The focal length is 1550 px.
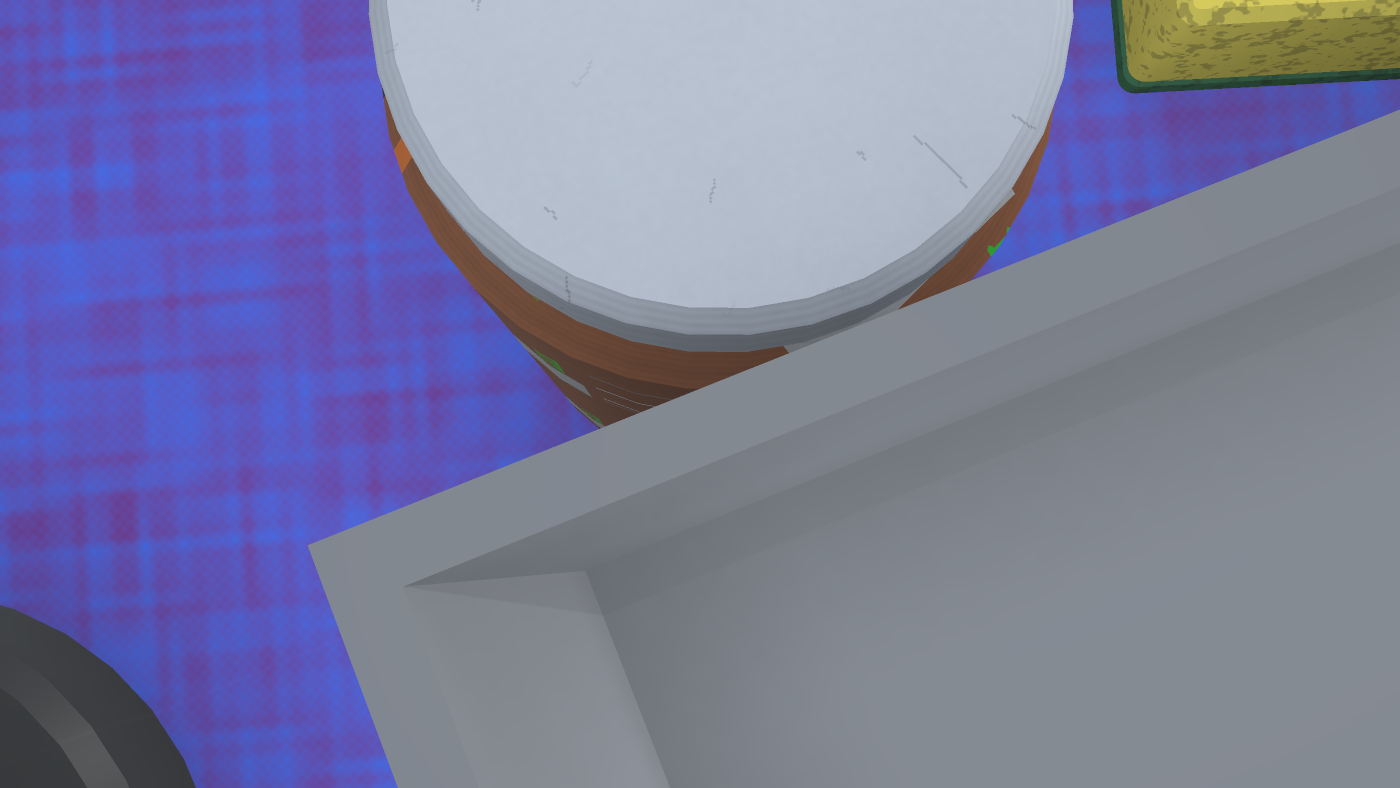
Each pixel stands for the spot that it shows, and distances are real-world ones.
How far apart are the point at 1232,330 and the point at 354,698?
17.0 centimetres

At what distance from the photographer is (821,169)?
0.132 metres

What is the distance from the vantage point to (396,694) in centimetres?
10.8

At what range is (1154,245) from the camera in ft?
0.364

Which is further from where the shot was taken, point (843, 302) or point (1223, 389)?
point (1223, 389)

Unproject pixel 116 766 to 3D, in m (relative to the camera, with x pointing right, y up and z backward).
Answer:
(-0.091, -0.058, -0.244)

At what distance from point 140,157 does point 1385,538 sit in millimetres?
235

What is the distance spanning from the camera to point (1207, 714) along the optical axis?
271 millimetres

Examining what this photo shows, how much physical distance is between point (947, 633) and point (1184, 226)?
0.171 metres

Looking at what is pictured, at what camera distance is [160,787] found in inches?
10.04

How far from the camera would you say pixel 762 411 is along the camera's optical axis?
110 mm

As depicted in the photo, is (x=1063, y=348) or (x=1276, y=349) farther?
(x=1276, y=349)

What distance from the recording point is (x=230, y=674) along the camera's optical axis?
0.276 meters

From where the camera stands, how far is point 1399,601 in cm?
27.3

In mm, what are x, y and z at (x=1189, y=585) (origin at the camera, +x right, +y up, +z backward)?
(86, -34, -274)

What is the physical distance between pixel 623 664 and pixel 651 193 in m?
0.155

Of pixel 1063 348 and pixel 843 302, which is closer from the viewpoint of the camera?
pixel 843 302

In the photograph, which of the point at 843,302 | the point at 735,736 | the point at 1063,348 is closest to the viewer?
the point at 843,302

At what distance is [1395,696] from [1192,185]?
0.319 ft

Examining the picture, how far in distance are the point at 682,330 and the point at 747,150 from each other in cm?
1.6

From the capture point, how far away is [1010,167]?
0.133 meters

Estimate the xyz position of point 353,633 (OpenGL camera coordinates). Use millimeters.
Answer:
(-24, -17, -108)

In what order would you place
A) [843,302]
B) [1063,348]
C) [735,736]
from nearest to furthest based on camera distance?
[843,302]
[1063,348]
[735,736]
